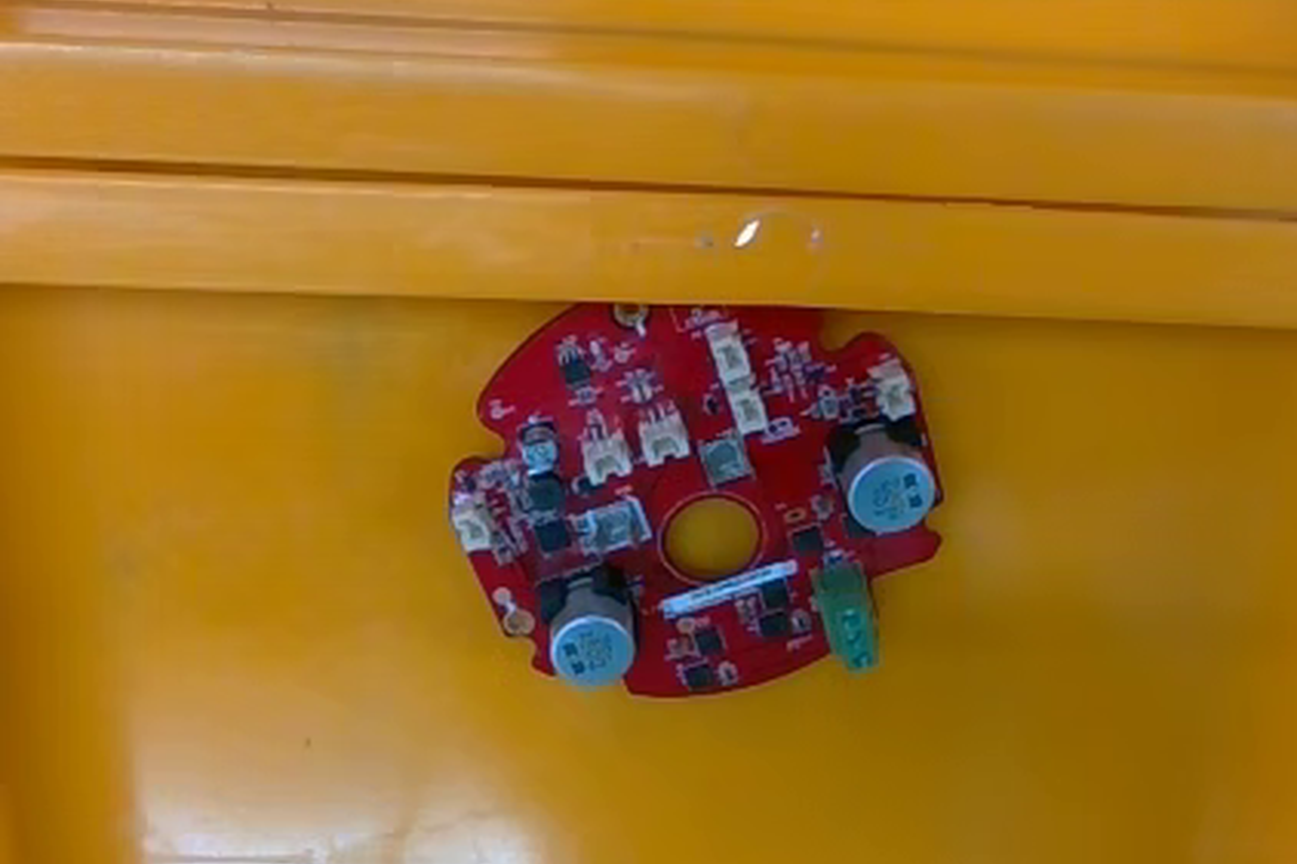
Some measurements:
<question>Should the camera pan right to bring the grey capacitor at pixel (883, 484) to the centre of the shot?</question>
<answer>yes</answer>
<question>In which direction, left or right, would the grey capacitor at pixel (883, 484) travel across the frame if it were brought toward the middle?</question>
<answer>left</answer>
